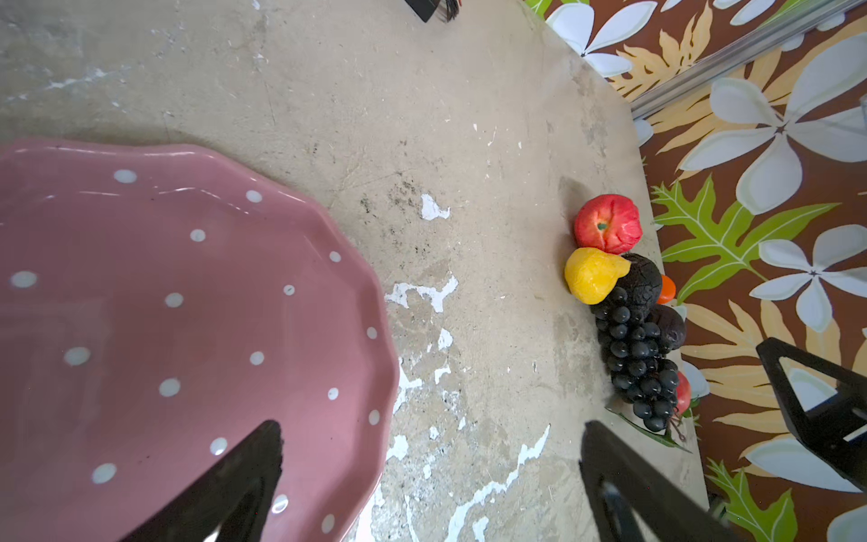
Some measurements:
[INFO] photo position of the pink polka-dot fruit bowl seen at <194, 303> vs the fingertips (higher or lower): higher
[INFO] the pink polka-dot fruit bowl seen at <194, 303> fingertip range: 5 in
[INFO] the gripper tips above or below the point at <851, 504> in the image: above
